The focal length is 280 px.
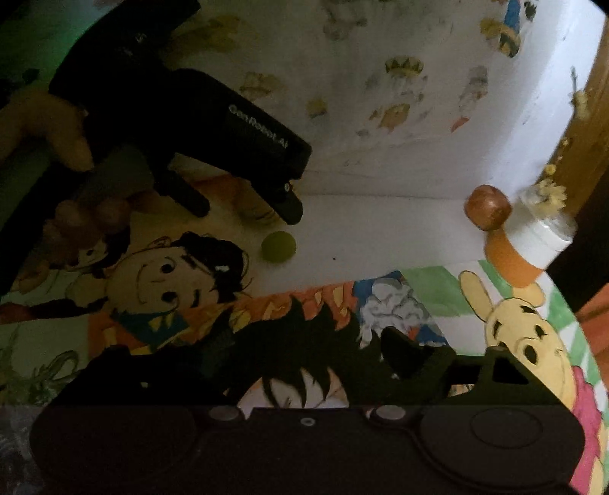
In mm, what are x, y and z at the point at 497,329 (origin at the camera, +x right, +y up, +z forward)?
(191, -68, 235)

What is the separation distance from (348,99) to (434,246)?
18.3 cm

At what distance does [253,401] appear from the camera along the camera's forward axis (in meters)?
0.161

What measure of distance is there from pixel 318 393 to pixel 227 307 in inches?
3.50

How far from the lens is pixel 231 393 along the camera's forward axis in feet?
0.528

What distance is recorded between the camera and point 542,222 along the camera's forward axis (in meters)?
0.219

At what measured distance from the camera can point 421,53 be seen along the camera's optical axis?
0.579 ft

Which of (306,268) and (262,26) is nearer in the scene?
(262,26)

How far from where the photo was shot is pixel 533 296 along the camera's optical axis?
274 mm

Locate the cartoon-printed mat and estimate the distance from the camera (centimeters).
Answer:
(419, 316), 22.3 centimeters

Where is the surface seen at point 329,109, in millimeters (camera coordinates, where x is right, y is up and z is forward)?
(18, 128, 215)

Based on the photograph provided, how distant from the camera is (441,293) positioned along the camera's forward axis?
0.821ft

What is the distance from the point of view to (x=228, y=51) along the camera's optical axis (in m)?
0.153

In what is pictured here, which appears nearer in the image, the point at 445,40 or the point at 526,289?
the point at 445,40

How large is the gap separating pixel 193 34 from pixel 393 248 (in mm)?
260

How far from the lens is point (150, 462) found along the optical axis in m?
0.037

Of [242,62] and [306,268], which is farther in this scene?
[306,268]

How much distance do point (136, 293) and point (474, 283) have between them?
323 mm
